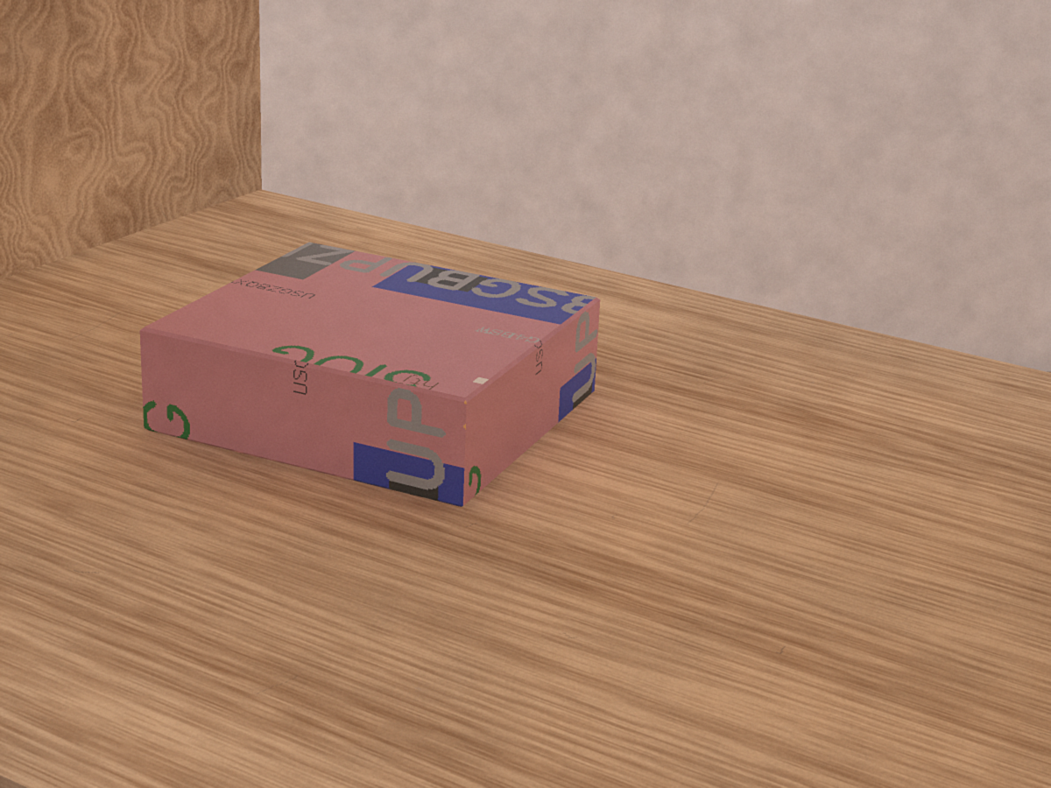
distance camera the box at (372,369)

The depth is 16.3 in.

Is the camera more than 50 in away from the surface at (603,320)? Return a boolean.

False

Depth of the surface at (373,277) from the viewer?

Somewhere near 18.6 in.

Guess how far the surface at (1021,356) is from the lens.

I'd estimate 129.9 in.

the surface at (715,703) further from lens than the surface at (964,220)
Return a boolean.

False

